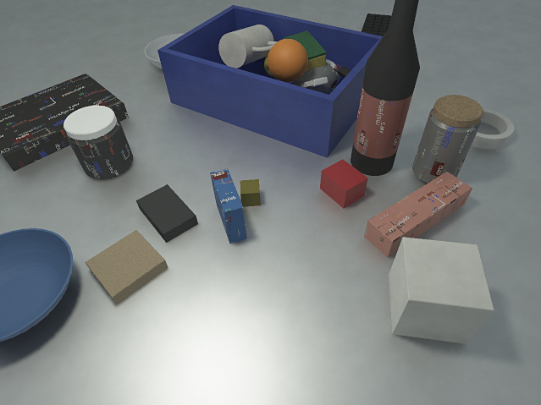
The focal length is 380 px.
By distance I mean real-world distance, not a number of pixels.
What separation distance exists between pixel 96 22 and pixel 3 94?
408 mm

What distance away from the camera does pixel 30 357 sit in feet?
1.533

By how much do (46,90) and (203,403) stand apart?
2.413 feet

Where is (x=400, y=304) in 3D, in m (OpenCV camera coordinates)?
(0.151, 0.119, 0.442)

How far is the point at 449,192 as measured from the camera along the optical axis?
22.87 inches

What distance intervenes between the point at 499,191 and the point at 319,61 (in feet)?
1.345

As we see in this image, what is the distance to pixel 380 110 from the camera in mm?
571

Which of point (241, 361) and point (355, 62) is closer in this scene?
point (241, 361)

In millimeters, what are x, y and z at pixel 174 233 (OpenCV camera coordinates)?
(-146, 48, 580)

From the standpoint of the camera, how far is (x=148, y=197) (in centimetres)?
61.6

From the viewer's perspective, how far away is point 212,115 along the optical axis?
79.7cm

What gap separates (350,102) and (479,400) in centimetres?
49.5

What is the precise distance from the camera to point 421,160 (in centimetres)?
62.9

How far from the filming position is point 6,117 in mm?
756

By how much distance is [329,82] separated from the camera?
77.6 cm

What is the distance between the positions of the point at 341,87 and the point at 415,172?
19.2cm

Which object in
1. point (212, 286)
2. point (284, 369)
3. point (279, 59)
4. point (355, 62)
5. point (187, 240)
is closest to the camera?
point (284, 369)

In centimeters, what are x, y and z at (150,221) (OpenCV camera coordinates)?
(-19.0, 3.1, 60.3)

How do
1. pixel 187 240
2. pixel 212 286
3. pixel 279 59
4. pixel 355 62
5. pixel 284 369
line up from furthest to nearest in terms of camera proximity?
pixel 355 62
pixel 279 59
pixel 187 240
pixel 212 286
pixel 284 369

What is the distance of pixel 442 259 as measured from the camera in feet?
1.449

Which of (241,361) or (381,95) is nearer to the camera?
(241,361)

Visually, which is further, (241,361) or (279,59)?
(279,59)

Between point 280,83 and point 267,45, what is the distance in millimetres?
238
